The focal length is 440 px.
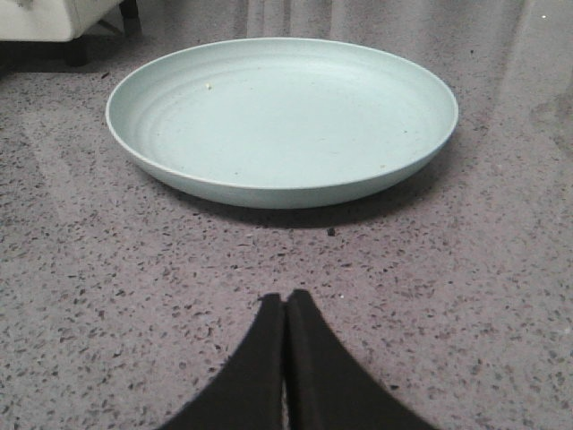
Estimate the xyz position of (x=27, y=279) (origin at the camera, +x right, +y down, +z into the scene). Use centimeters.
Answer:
(-10.5, 2.9, 17.7)

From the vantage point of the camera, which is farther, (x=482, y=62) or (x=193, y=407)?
(x=482, y=62)

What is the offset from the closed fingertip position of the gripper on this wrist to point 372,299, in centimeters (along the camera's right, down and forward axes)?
(3.1, 0.5, 5.3)

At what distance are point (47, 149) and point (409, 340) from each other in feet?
0.738

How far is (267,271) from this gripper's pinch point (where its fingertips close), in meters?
0.066

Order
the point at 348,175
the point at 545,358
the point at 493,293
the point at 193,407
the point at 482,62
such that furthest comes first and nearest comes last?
the point at 482,62 > the point at 348,175 > the point at 493,293 > the point at 545,358 > the point at 193,407

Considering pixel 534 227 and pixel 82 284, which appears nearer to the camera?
pixel 82 284

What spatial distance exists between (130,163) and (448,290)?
17.8 centimetres

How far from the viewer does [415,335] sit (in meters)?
0.158

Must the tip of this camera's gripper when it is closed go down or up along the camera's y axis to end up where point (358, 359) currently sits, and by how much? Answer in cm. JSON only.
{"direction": "down", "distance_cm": 2.1}

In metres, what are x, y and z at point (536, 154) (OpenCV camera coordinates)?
(0.144, -0.030, 0.258)

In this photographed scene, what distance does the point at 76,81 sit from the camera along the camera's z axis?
33.5 cm

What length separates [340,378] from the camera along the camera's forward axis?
0.245 ft

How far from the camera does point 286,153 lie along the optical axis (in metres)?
0.250

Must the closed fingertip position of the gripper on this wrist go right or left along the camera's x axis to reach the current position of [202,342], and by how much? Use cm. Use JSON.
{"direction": "left", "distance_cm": 3.1}

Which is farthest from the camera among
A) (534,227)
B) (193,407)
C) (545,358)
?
(534,227)

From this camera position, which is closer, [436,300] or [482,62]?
[436,300]

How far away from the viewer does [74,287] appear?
17.5 centimetres

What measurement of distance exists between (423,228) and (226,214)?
9.3 cm

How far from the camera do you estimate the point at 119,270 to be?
0.597ft

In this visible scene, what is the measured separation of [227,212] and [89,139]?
0.116 m

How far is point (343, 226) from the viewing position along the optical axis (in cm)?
20.5

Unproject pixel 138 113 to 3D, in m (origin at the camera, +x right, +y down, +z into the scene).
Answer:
(-0.093, -0.056, 0.269)

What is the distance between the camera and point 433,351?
0.153m

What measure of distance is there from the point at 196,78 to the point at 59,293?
192mm

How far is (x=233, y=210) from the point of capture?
0.702ft
